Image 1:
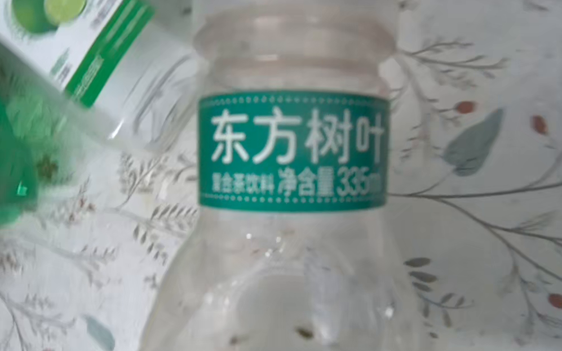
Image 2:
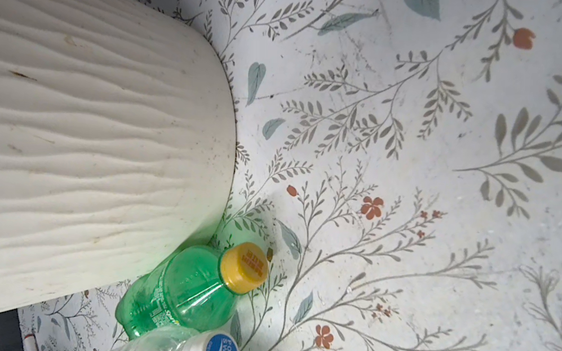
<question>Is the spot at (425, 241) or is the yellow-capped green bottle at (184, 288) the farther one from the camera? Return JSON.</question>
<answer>{"estimate": "yellow-capped green bottle at (184, 288)"}</answer>
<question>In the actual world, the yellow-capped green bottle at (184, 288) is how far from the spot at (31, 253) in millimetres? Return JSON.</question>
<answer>{"estimate_mm": 95}</answer>
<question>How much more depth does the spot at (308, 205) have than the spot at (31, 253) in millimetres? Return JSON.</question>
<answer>{"estimate_mm": 50}</answer>
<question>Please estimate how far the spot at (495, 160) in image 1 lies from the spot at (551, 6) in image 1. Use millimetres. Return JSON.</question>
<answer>{"estimate_mm": 68}</answer>
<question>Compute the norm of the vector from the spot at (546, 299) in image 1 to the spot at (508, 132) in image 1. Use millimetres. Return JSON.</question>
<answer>{"estimate_mm": 70}</answer>
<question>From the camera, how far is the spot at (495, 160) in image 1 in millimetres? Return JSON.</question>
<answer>{"estimate_mm": 169}</answer>
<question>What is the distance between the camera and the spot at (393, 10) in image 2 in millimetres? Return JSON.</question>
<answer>{"estimate_mm": 224}</answer>
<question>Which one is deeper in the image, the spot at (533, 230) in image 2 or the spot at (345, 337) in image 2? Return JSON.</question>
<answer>{"estimate": "spot at (345, 337) in image 2"}</answer>
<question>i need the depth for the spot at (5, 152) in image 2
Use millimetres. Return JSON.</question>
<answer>{"estimate_mm": 187}</answer>
